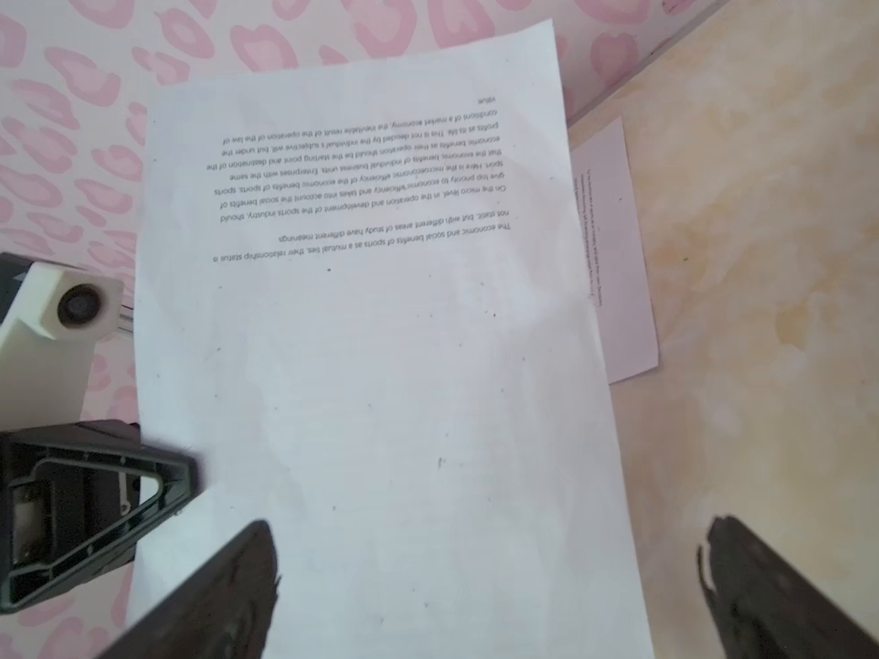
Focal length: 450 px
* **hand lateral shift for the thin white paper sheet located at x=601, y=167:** right: 94 mm
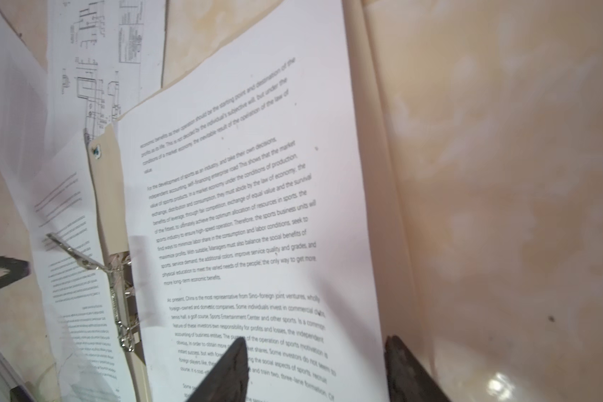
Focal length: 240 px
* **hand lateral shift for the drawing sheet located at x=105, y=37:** left: 183 mm
